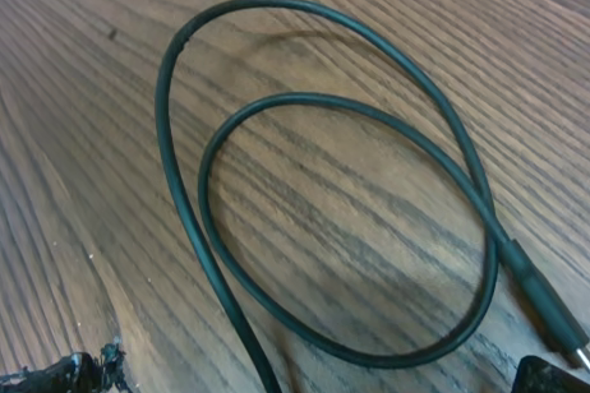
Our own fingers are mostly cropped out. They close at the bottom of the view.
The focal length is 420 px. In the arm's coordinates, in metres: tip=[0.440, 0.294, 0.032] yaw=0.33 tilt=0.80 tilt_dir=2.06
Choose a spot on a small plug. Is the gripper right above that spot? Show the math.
Small plug: pixel (567, 333)
Spot straight below the gripper: (333, 376)
Error right in the picture ≈ 0.067 m
Error up in the picture ≈ 0.012 m
Picture right, in the arm's axes = (cos(yaw), sin(yaw)) = (cos(0.33), sin(0.33)) = (0.946, 0.324)
Picture up, in the arm's axes = (-sin(yaw), cos(yaw)) = (-0.324, 0.946)
Move = error right × picture right + error up × picture up = 0.067 × (0.946, 0.324) + 0.012 × (-0.324, 0.946) = (0.059, 0.033) m
Goal = tip + move = (0.440, 0.294) + (0.059, 0.033) = (0.499, 0.327) m
Distance to move = √(0.059² + 0.033²) = 0.068 m
Lined up (within 0.02 m)? 0.068 ≥ 0.02, so no
